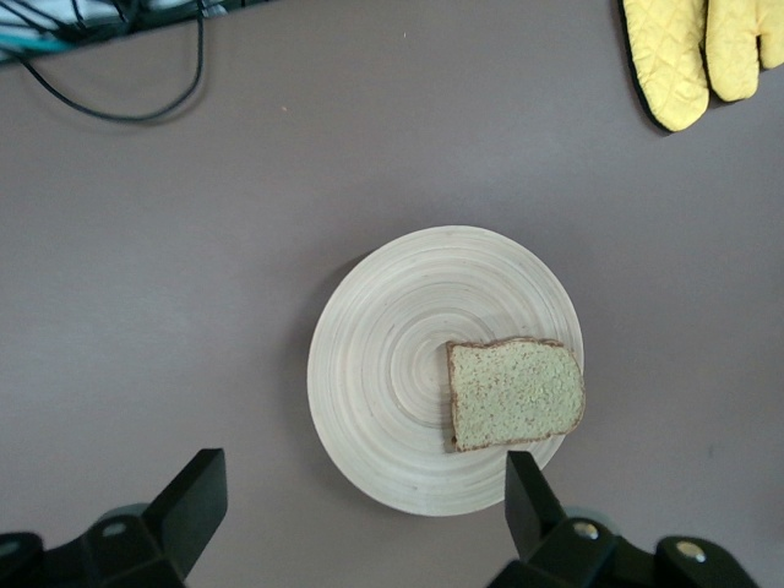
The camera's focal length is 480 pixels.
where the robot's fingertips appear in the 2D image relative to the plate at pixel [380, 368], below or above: below
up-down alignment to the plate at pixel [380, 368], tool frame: 3.9 cm down
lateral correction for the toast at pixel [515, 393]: right
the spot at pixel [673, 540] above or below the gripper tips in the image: below
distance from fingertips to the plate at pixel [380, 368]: 33.4 cm
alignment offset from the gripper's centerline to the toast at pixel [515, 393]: 13.8 cm right, 6.9 cm down
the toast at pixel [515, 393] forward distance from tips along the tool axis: 34.1 cm
